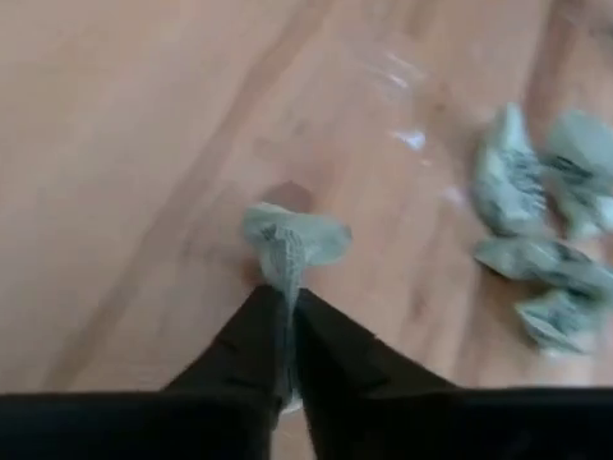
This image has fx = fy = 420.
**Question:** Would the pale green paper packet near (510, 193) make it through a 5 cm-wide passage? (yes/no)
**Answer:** yes

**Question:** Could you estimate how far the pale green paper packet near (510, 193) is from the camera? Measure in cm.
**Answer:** 14.0 cm

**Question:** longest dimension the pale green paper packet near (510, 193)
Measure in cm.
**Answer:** 4.3 cm

